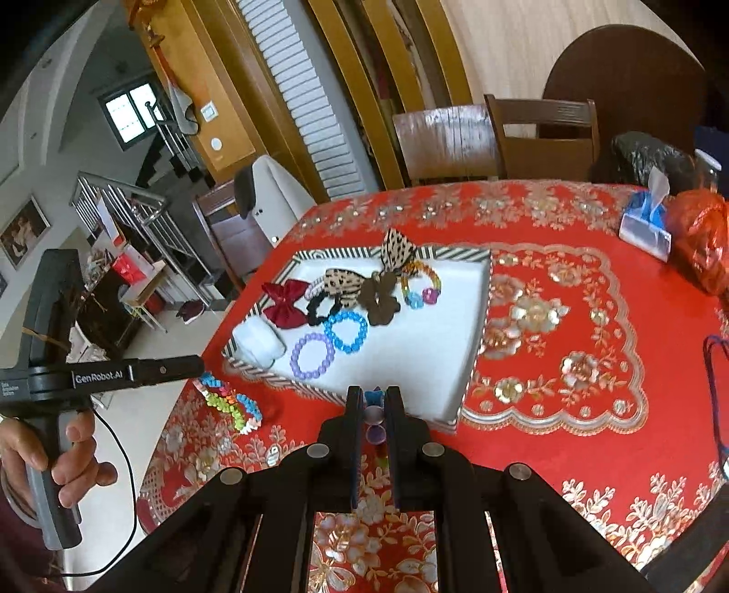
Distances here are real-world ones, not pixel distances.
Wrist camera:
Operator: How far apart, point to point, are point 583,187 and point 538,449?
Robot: 55.6 centimetres
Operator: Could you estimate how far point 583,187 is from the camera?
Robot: 41.6 centimetres
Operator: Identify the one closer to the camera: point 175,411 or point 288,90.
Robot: point 175,411
